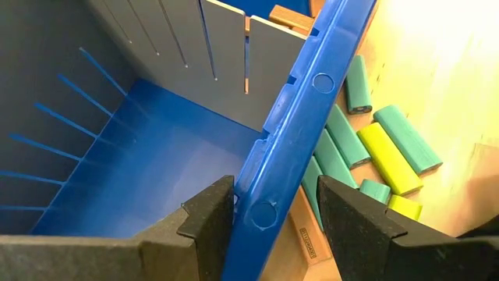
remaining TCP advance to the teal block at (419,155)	121 mm
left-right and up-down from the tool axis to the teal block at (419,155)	right by 147 mm, down by 37 mm
